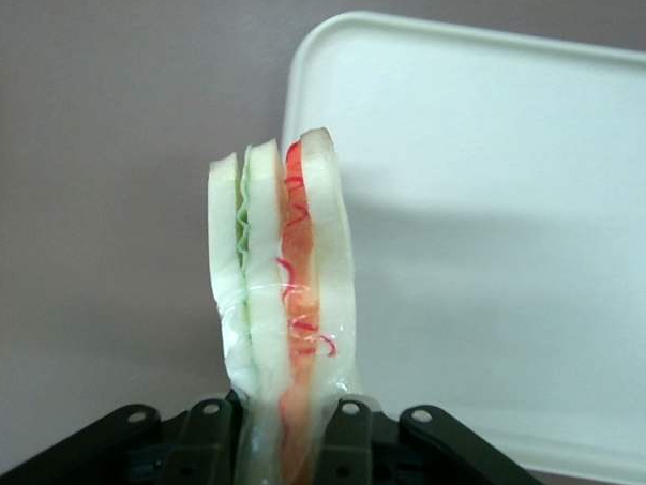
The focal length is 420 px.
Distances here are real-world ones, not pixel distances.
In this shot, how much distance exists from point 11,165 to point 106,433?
0.787 feet

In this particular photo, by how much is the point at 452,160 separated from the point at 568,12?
0.097m

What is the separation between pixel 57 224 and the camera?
275 millimetres

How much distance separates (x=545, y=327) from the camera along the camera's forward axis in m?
0.269

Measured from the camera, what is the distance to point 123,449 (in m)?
0.103

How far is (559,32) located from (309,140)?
18.6 cm

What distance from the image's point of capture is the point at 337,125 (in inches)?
9.62

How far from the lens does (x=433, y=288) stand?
267 millimetres

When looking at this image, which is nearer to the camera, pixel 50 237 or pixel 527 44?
pixel 527 44

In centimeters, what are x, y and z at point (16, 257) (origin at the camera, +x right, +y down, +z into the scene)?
(-21.0, 1.0, 28.4)

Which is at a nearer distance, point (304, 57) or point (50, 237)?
point (304, 57)

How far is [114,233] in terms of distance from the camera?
0.901 feet

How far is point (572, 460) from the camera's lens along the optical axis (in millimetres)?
293

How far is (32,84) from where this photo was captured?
9.95 inches

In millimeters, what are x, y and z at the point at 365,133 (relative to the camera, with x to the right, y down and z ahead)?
(25, -64, 245)

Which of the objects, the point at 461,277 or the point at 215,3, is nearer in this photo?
the point at 215,3

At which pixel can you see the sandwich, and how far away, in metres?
(283, 314), 0.119 metres

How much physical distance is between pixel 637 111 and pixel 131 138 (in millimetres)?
297
